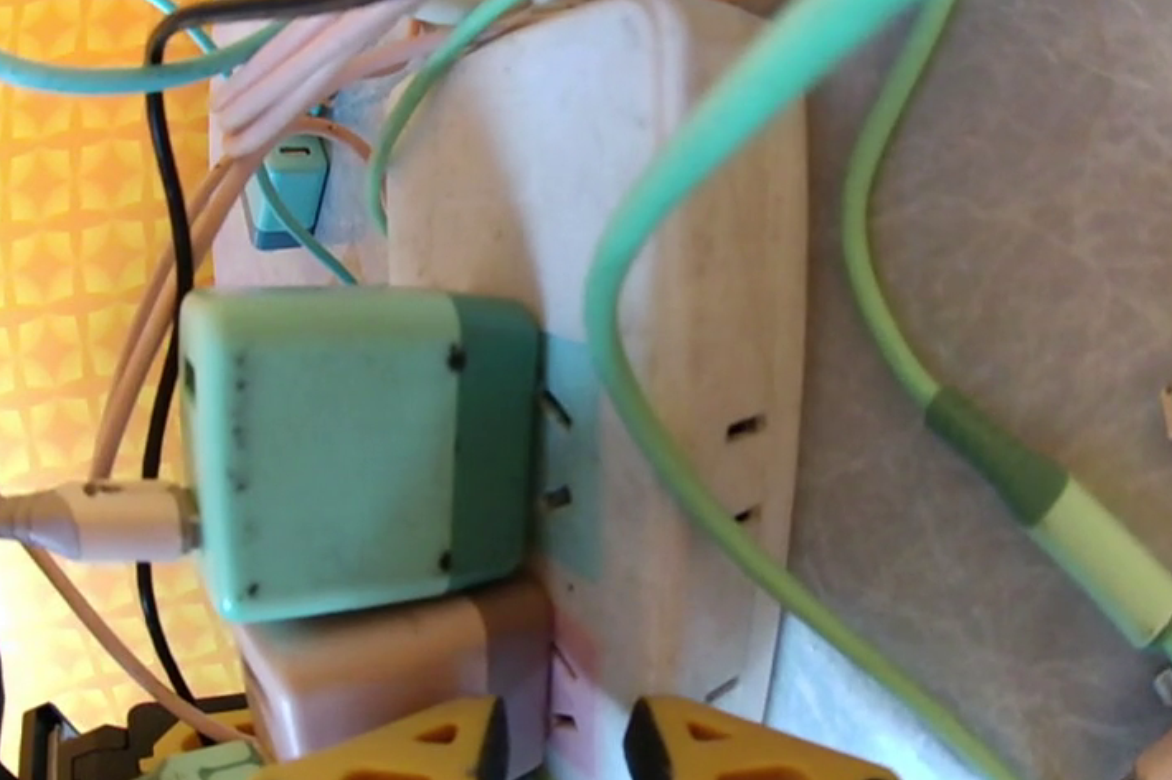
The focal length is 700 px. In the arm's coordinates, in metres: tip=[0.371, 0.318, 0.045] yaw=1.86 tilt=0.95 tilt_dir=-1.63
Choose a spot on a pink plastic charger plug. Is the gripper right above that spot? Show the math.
Pink plastic charger plug: at (385, 660)
Going straight down, the gripper lands at: (624, 676)
Error right in the picture ≈ -0.020 m
Error up in the picture ≈ 0.003 m
Picture right, in the arm's axes = (cos(yaw), sin(yaw)) = (cos(1.86), sin(1.86)) = (-0.285, 0.958)
Picture up, in the arm's axes = (-sin(yaw), cos(yaw)) = (-0.958, -0.285)
Move = error right × picture right + error up × picture up = -0.020 × (-0.285, 0.958) + 0.003 × (-0.958, -0.285) = (0.003, -0.020) m
Goal = tip + move = (0.371, 0.318) + (0.003, -0.020) = (0.374, 0.298) m
Distance to move = √(0.003² + (-0.020)²) = 0.02022 m
Lined up (within 0.02 m)? 0.02022 ≥ 0.02, so no
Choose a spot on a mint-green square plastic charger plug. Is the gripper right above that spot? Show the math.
Mint-green square plastic charger plug: at (352, 446)
Going straight down, the gripper lands at: (624, 676)
Error right in the picture ≈ -0.020 m
Error up in the picture ≈ 0.036 m
Picture right, in the arm's axes = (cos(yaw), sin(yaw)) = (cos(1.86), sin(1.86)) = (-0.285, 0.958)
Picture up, in the arm's axes = (-sin(yaw), cos(yaw)) = (-0.958, -0.285)
Move = error right × picture right + error up × picture up = -0.020 × (-0.285, 0.958) + 0.036 × (-0.958, -0.285) = (-0.029, -0.029) m
Goal = tip + move = (0.371, 0.318) + (-0.029, -0.029) = (0.342, 0.289) m
Distance to move = √((-0.029)² + (-0.029)²) = 0.041 m
Lined up (within 0.02 m)? 0.041 ≥ 0.02, so no
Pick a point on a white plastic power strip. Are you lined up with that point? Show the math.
White plastic power strip: at (682, 305)
Going straight down, the gripper lands at: (624, 676)
Error right in the picture ≈ 0.005 m
Error up in the picture ≈ 0.054 m
Picture right, in the arm's axes = (cos(yaw), sin(yaw)) = (cos(1.86), sin(1.86)) = (-0.285, 0.958)
Picture up, in the arm's axes = (-sin(yaw), cos(yaw)) = (-0.958, -0.285)
Move = error right × picture right + error up × picture up = 0.005 × (-0.285, 0.958) + 0.054 × (-0.958, -0.285) = (-0.053, -0.011) m
Goal = tip + move = (0.371, 0.318) + (-0.053, -0.011) = (0.318, 0.307) m
Distance to move = √((-0.053)² + (-0.011)²) = 0.054 m
Lined up (within 0.02 m)? 0.054 ≥ 0.02, so no
